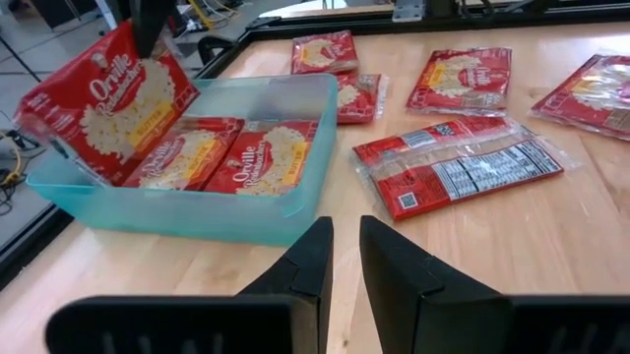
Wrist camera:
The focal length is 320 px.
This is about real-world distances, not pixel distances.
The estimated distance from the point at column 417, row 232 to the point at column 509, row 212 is 7.7 cm.
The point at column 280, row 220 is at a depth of 24.1 cm.
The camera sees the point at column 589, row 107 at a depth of 32.2 cm.
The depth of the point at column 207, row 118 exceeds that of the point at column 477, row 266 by 17.4 cm.
